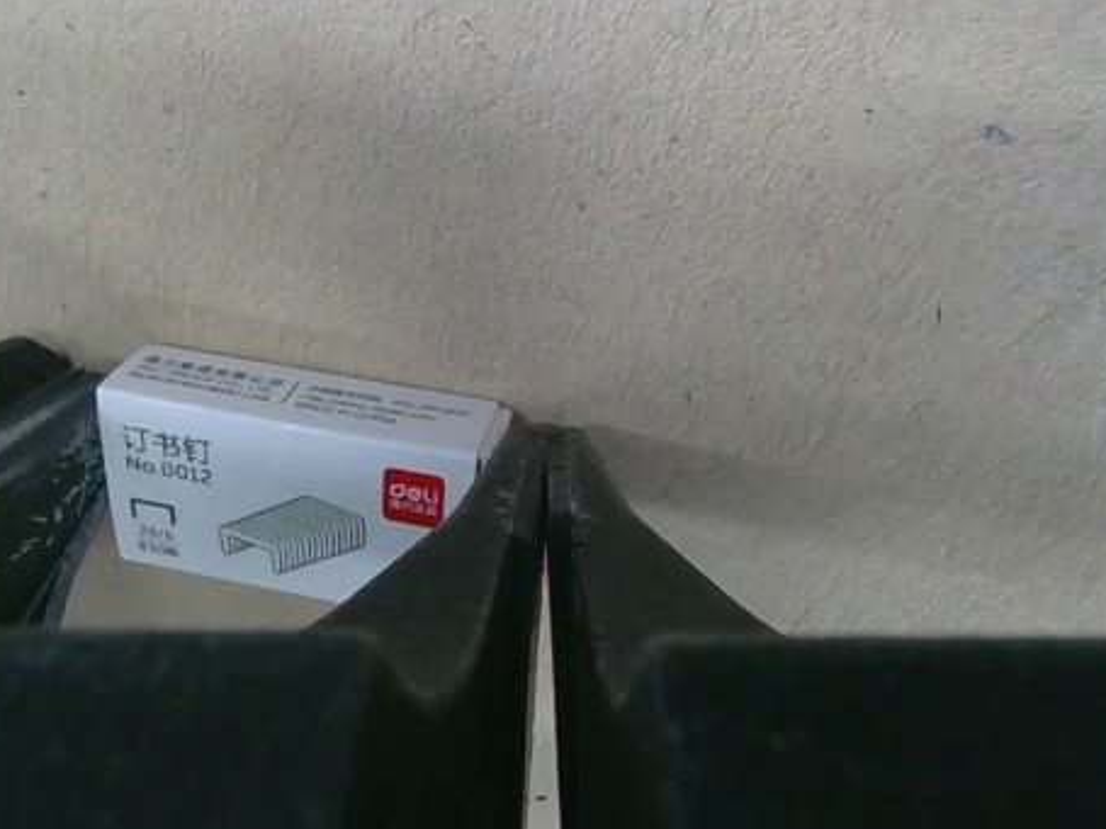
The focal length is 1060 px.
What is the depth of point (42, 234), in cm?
15.3
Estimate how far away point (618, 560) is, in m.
0.095
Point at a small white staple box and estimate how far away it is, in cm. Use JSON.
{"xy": [285, 470], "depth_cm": 14.4}
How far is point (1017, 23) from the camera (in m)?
0.115
